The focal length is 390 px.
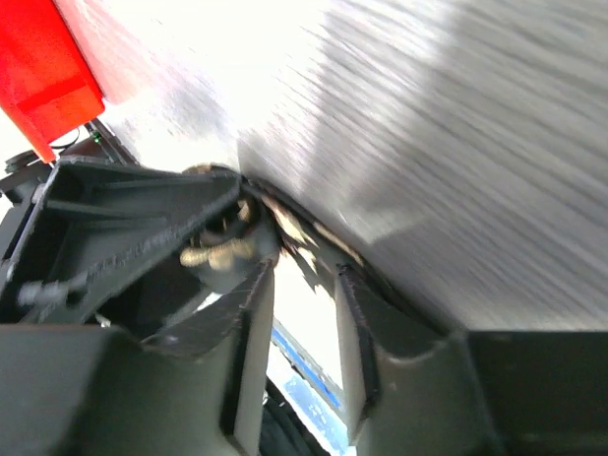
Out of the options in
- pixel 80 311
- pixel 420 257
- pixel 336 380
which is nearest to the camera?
pixel 420 257

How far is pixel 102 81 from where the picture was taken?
13.06 inches

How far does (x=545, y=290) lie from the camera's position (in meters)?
0.085

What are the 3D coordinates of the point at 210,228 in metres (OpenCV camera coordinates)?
(-0.042, 0.000, 0.172)

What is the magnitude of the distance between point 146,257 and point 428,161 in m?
0.113

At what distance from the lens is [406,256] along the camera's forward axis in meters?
0.122

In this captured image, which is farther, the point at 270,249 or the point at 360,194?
the point at 270,249

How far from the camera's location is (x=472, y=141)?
77 millimetres

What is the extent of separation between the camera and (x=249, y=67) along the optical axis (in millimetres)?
127

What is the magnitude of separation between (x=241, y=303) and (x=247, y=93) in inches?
3.13

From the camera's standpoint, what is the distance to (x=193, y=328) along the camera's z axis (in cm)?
8.3

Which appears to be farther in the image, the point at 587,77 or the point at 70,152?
the point at 70,152

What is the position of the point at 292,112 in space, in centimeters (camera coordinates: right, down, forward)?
(-0.4, -3.7, 12.3)

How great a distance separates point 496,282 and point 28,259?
0.163m

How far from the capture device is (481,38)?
0.063m

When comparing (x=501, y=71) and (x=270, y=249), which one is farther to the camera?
(x=270, y=249)

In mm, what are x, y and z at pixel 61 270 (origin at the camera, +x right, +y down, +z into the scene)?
(-98, 17, 156)

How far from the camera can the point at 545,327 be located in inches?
3.62

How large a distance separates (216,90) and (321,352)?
8.40 inches

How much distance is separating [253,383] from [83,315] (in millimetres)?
88

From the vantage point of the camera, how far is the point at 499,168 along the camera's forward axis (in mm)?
76

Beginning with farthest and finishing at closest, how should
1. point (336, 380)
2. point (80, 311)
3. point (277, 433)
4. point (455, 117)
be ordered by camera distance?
point (277, 433), point (336, 380), point (80, 311), point (455, 117)

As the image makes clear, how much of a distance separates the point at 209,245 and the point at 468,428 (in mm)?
148
